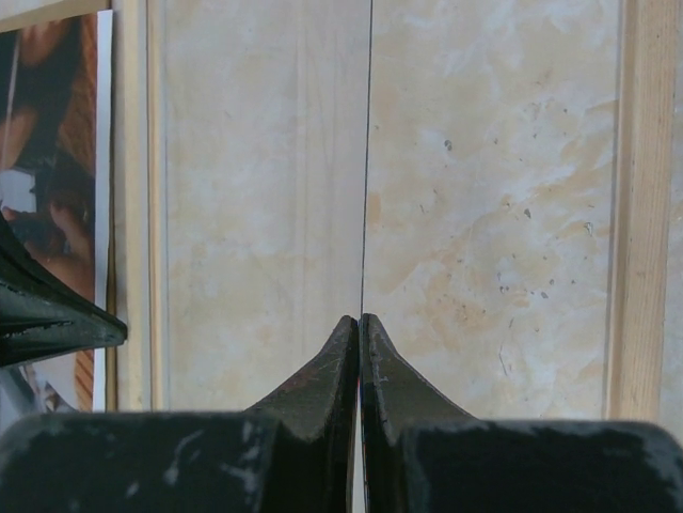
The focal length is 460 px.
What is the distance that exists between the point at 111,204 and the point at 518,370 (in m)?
0.32

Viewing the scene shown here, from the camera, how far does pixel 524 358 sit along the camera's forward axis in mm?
234

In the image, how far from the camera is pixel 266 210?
1.012ft

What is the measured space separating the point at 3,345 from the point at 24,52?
0.26 metres

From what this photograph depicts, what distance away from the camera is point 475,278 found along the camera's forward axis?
245 millimetres

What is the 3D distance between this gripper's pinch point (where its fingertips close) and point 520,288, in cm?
12.1

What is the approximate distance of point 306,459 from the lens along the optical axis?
0.147 feet

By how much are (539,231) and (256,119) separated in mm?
192

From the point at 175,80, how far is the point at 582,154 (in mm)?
279

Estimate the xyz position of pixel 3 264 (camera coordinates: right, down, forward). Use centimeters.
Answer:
(-21.2, 0.5, 30.3)

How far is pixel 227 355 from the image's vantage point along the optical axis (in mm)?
328

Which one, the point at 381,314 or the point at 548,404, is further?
the point at 381,314

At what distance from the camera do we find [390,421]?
0.227 feet

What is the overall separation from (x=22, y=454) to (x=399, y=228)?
9.45 inches

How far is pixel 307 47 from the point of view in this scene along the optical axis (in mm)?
289

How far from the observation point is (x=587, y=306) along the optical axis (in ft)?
0.72

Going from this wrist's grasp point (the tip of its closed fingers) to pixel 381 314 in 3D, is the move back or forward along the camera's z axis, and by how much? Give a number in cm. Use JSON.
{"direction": "forward", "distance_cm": 12.3}

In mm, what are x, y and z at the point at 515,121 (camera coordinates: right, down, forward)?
(90, -70, 232)

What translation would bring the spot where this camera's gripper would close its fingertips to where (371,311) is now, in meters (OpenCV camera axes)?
(0.012, 0.011, 0.126)

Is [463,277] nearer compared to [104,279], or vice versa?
[463,277]

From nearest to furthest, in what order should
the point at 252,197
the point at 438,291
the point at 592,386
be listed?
the point at 592,386 → the point at 438,291 → the point at 252,197

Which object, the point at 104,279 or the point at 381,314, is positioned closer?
the point at 381,314

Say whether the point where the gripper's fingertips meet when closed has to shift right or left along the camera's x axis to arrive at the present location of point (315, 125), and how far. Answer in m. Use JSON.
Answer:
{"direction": "left", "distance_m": 0.022}

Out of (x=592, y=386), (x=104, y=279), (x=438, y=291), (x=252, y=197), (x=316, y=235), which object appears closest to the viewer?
(x=592, y=386)

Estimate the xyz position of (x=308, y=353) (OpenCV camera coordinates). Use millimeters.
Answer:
(-20, 62, 297)

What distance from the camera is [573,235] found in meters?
0.22
